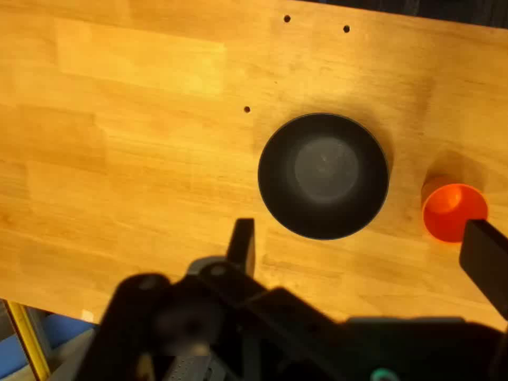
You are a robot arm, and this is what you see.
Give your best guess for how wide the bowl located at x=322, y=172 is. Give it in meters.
About 0.173 meters.
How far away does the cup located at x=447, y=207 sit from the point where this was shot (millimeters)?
550 millimeters from the camera.
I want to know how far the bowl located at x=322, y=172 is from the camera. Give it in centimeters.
Maybe 57.2 centimeters.
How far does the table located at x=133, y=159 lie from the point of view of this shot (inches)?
That's 24.8 inches.
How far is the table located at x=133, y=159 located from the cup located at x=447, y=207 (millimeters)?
approx 490 millimeters
